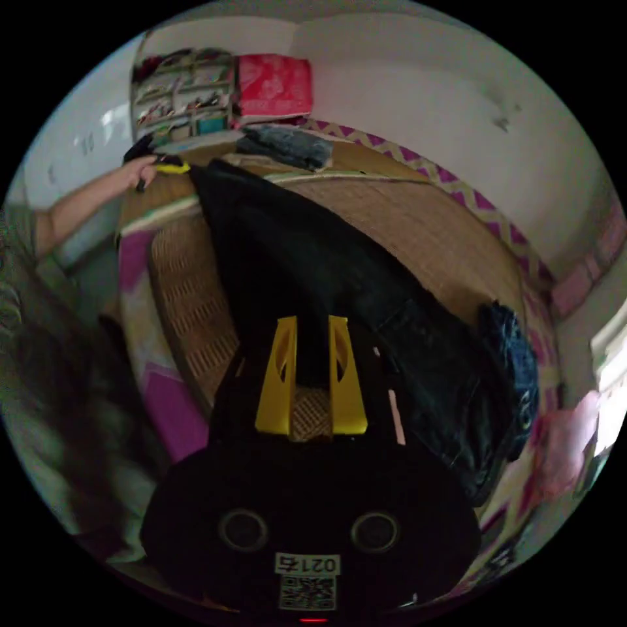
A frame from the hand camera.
- For my depth test, please say which of the point at (187,254) and the point at (206,398) is the farther object.
= point at (187,254)
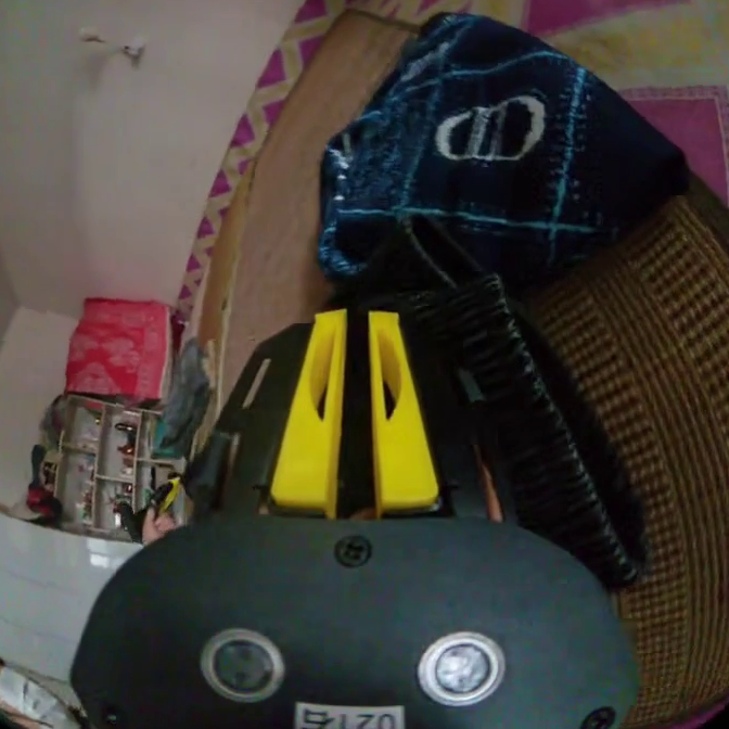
- For my depth test, please say which of the point at (208,264) and the point at (353,61) is the farther object.
= point at (208,264)
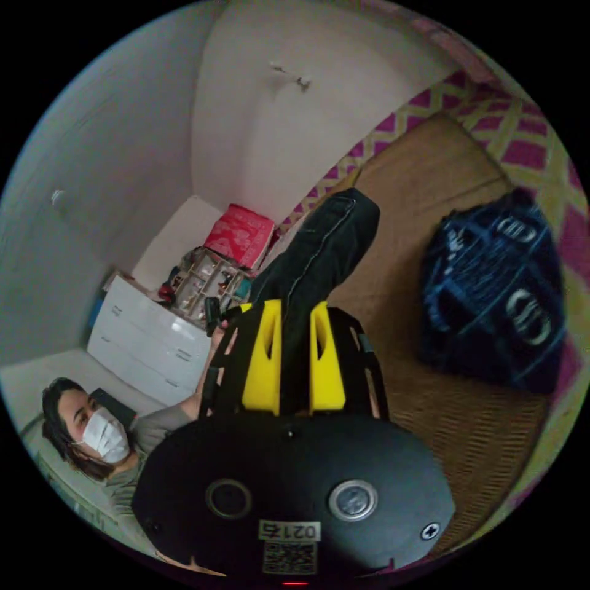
- For my depth test, please say which of the point at (220,224) and the point at (349,310) is the farther object.
= point at (220,224)
